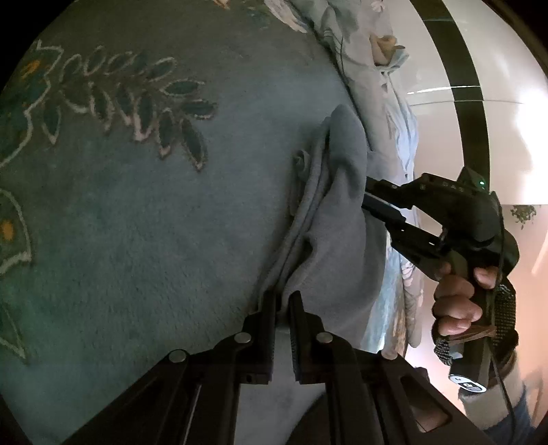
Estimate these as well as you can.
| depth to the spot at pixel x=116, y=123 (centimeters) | 8 |
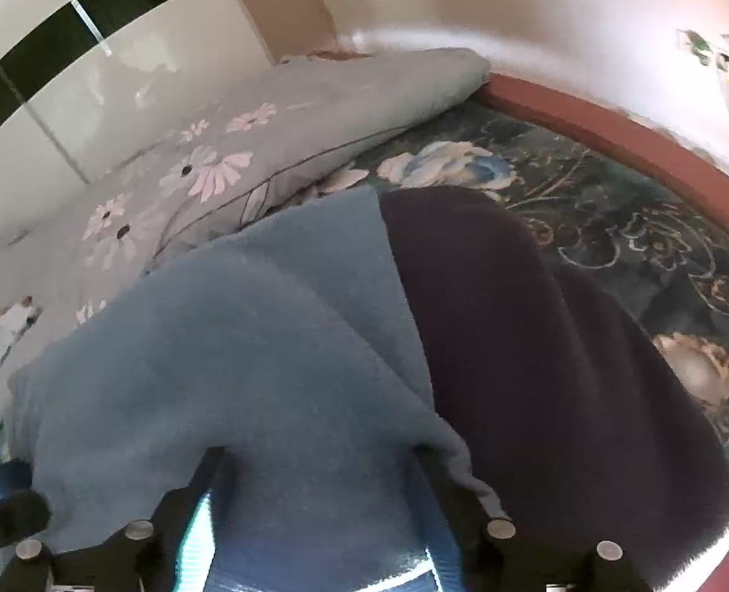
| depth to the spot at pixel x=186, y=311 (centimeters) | 13 |
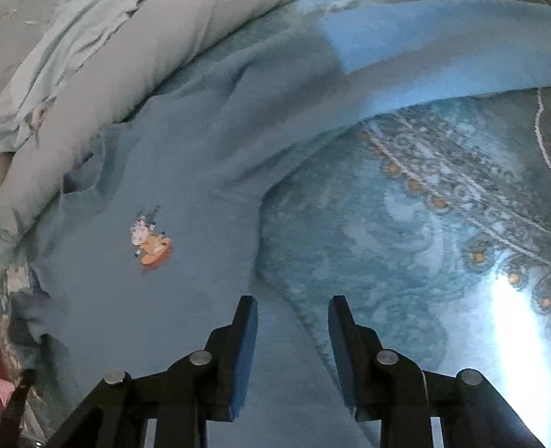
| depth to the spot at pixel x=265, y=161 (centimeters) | 19 |
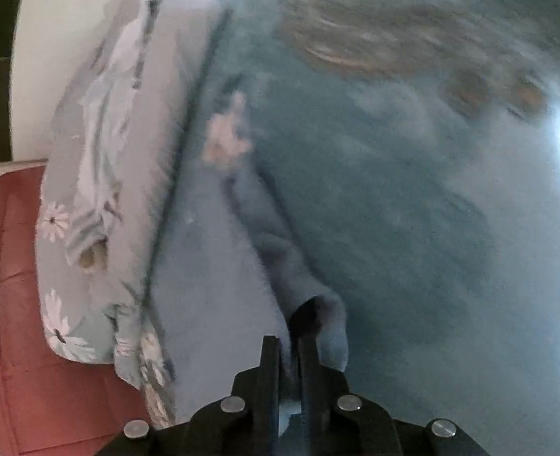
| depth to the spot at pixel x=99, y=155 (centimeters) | 49 |
